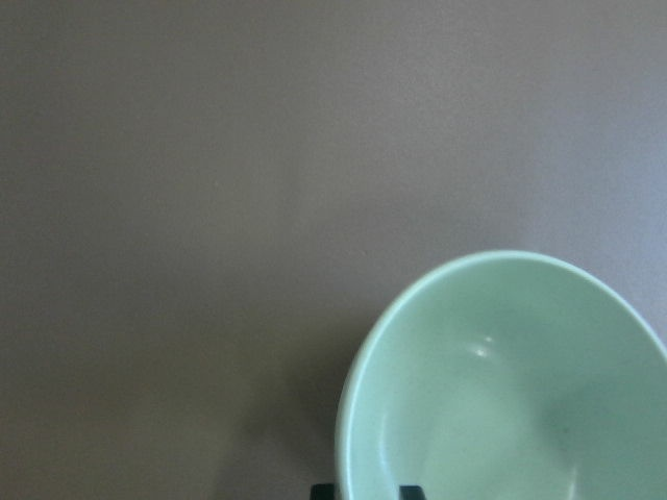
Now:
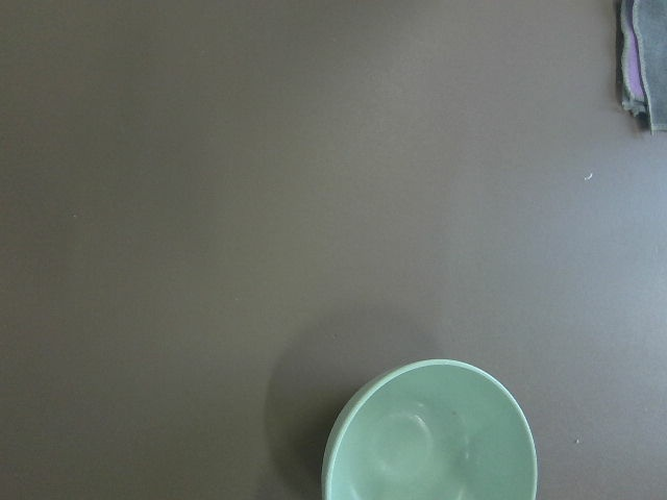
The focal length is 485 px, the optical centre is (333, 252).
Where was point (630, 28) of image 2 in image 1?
out of view
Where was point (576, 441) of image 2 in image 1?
out of view
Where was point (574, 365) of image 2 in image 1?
out of view
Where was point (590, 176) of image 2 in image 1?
out of view
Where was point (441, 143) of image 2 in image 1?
out of view
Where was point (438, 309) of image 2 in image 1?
[514, 210]
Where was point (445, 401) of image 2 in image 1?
[528, 335]
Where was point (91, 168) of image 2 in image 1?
out of view
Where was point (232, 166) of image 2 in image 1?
out of view
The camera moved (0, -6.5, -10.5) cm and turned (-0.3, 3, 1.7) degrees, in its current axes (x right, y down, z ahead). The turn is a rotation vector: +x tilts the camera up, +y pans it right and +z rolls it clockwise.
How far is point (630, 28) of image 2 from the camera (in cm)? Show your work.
In image 1: out of view, so can't triangulate
Depth ≈ 43.4 cm
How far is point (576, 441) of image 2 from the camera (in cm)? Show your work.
In image 1: out of view, so can't triangulate
Depth ≈ 37.4 cm
